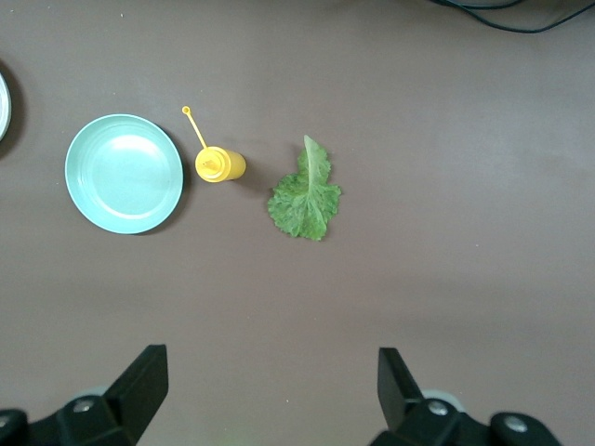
From the camera, how far is the mint-green plate @ <124, 172> (mm)?
Approx. 613 mm

From the camera, how far is the lettuce @ <305, 195> (mm)?
Approx. 605 mm

From the camera, how far is pixel <527, 38> (mm)?
Approx. 586 mm

